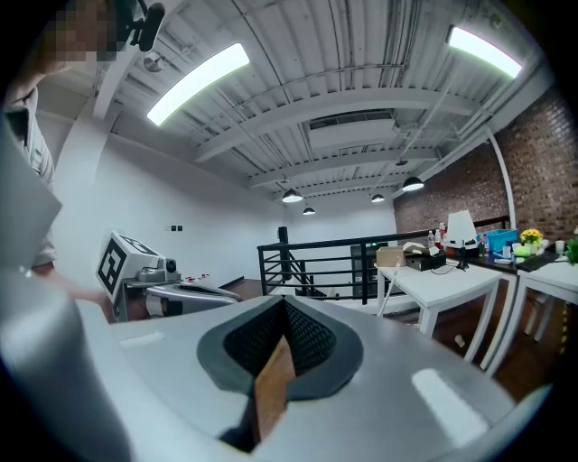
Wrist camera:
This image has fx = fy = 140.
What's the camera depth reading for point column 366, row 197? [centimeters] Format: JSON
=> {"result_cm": 582}
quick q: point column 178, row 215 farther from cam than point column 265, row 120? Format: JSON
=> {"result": true}
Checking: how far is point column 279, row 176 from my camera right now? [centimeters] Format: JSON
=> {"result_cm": 371}
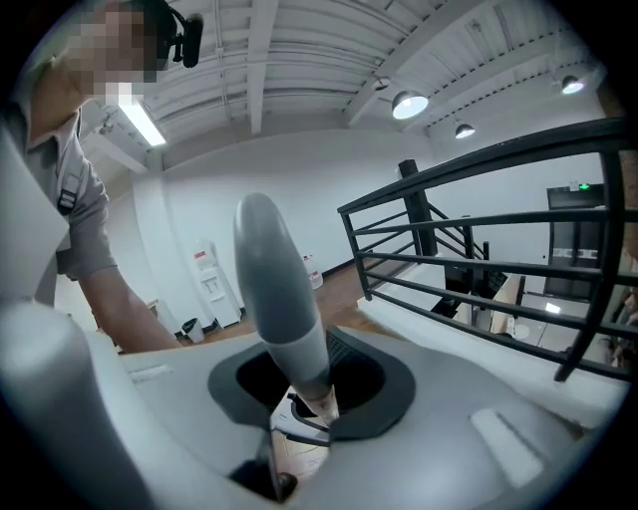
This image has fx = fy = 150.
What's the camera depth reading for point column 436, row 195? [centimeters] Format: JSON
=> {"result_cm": 351}
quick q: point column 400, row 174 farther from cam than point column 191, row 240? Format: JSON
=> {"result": false}
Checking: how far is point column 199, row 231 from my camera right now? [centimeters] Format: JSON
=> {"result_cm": 195}
